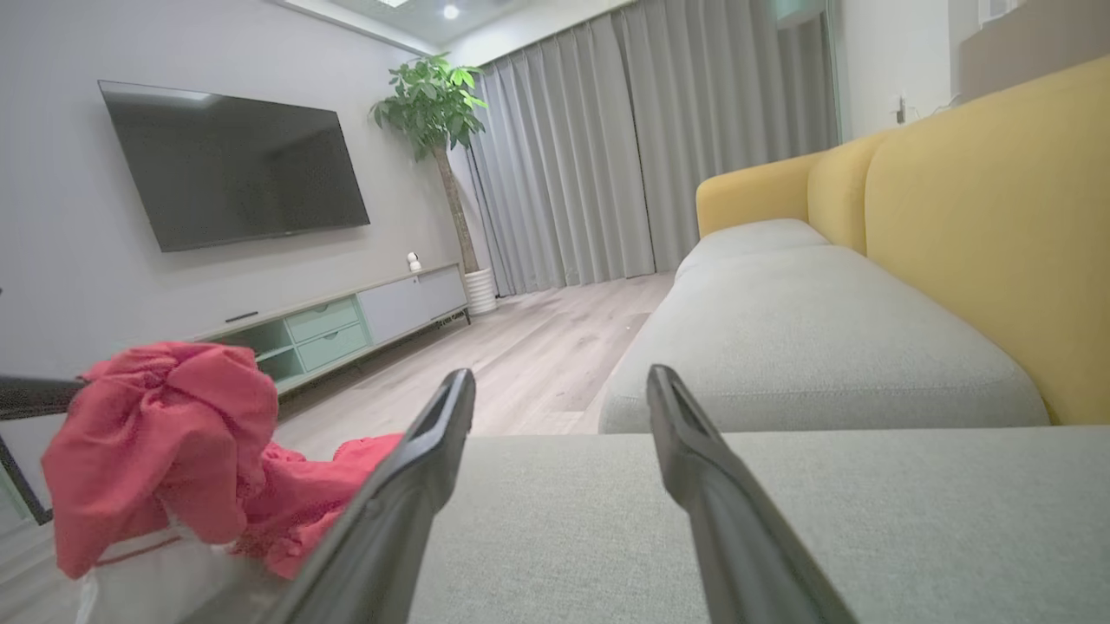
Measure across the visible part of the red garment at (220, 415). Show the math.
Physical span ≈ 13.9 cm
Endpoints: (220, 345), (221, 542)
Span in pixels = √((221 - 220)² + (542 - 345)²) = 197 px
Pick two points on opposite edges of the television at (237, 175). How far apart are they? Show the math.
Physical span ≈ 72.9 cm
Endpoints: (226, 97), (246, 239)
Span in pixels = √((246 - 226)² + (239 - 97)²) = 143 px
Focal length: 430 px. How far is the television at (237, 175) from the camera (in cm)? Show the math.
Distance from the camera = focal length × physical span / span in pixels = 430 × 72.9 / 143 = 219.2 cm
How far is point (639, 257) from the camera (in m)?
3.843
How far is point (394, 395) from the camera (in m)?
2.054
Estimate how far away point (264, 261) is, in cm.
232.2
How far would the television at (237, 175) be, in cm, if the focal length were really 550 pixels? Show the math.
Distance from the camera = focal length × physical span / span in pixels = 550 × 72.9 / 143 = 280.4 cm
